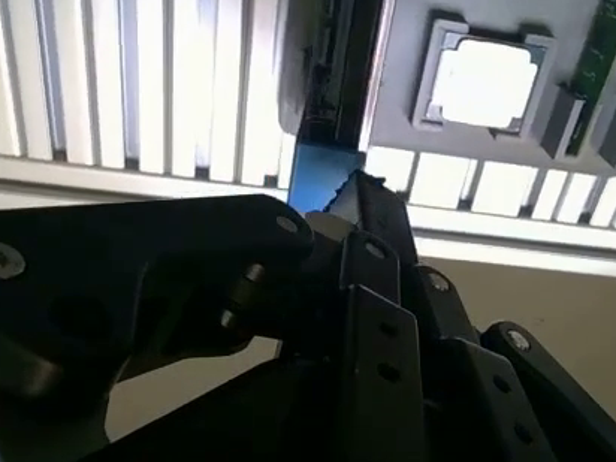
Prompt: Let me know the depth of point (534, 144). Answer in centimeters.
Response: It's 32.6 centimeters away.

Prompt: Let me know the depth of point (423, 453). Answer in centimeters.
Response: It's 6.9 centimeters away.

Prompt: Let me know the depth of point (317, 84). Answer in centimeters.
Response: It's 16.5 centimeters away.

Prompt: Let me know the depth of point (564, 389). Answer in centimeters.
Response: It's 9.9 centimeters away.

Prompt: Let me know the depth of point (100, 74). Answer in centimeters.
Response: It's 32.1 centimeters away.

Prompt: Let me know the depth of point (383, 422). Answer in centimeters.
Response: It's 7.1 centimeters away.

